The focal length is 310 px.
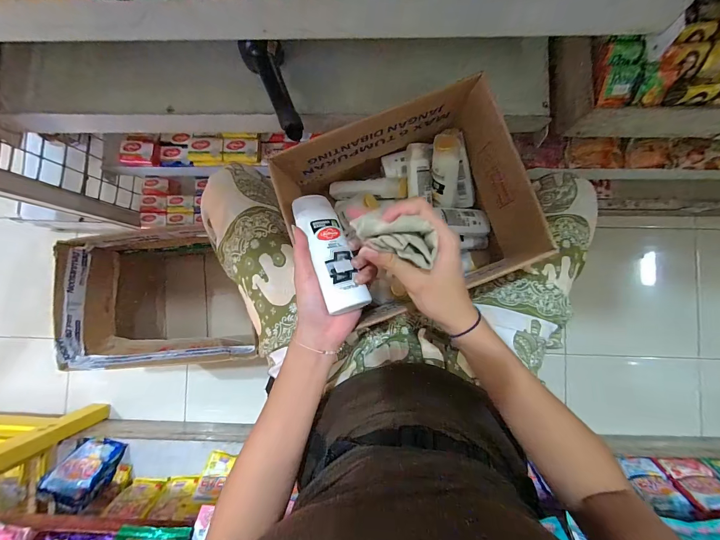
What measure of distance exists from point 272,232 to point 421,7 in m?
0.388

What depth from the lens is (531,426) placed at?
0.290 meters

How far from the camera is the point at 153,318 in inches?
39.48

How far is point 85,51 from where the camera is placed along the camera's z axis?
0.534m

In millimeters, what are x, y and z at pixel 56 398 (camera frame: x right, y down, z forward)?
(-1234, 521, 1270)

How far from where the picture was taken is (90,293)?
0.774 metres

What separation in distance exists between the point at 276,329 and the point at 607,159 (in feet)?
2.450

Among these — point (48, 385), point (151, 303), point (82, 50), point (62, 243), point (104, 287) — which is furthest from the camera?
point (48, 385)

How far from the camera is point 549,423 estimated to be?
0.283 metres

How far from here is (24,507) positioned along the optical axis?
810 mm

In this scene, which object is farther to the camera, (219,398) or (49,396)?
(49,396)

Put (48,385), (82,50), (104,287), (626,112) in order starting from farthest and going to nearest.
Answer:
1. (48,385)
2. (104,287)
3. (82,50)
4. (626,112)

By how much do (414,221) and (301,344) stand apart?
0.558 ft

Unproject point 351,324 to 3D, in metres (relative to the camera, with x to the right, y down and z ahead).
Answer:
(-0.009, 0.059, 0.335)

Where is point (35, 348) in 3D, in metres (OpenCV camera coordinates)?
(-1.258, 0.304, 1.211)

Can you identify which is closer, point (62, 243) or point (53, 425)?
point (62, 243)

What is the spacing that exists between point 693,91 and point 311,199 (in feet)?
1.681

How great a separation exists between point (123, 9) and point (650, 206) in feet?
4.100

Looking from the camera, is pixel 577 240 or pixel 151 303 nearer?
pixel 577 240

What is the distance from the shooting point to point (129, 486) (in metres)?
0.891

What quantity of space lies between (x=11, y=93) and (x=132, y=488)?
3.264ft

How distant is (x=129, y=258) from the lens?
2.894 feet

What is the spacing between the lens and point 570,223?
0.466m
